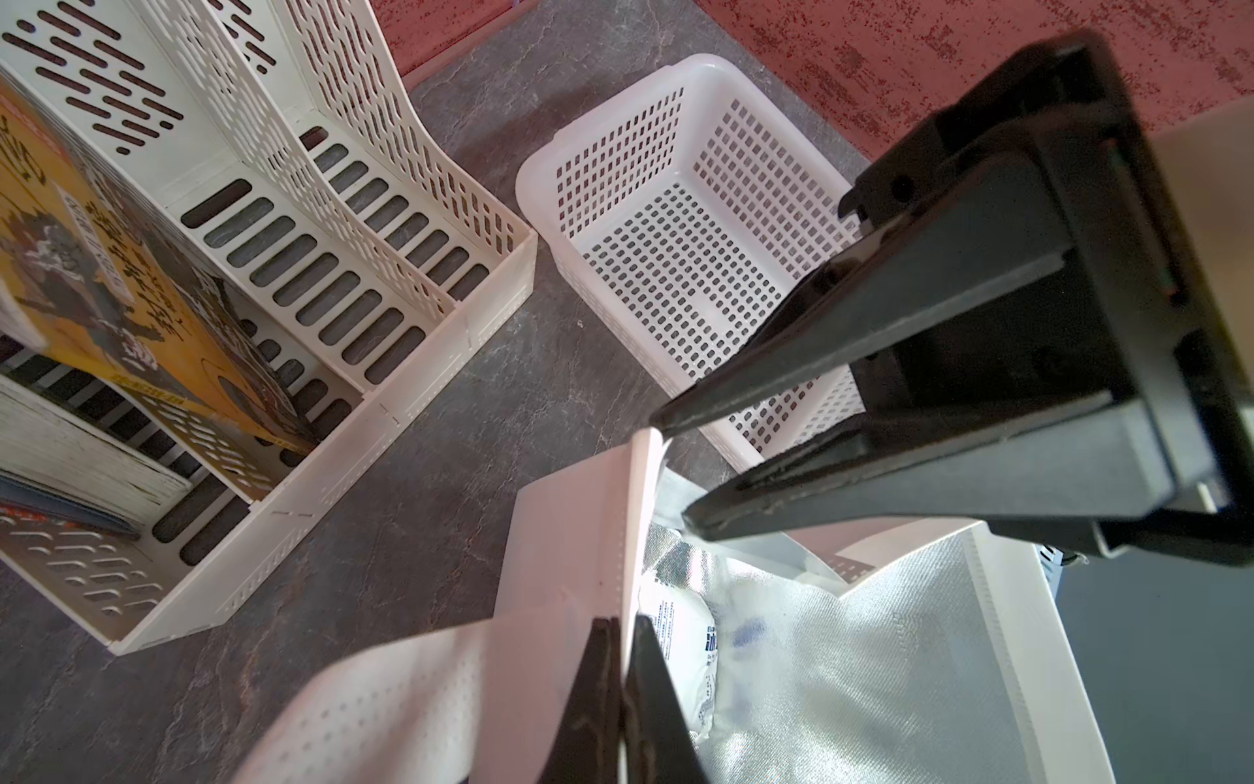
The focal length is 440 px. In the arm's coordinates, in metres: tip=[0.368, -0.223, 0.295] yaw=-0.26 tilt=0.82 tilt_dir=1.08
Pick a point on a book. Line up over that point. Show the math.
Book: pixel (111, 300)
Where the gripper would land: (541, 569)
Offset right in the image: about -0.186 m
Offset up in the image: about 0.105 m
Image right, in the arm's axes = (cos(yaw), sin(yaw)) = (cos(-0.26), sin(-0.26)) = (0.966, -0.257)
Image up, in the arm's axes = (-sin(yaw), cos(yaw)) = (0.257, 0.966)
Move = offset right * image right + offset up * image up = -0.186 * (0.966, -0.257) + 0.105 * (0.257, 0.966) = (-0.153, 0.149) m
Target = tip + move = (0.368, -0.223) + (-0.153, 0.149) = (0.215, -0.074) m
Distance to move = sqrt((-0.153)^2 + 0.149^2) = 0.214 m
Lined up before the move (within 0.02 m)? 0.214 >= 0.02, so no
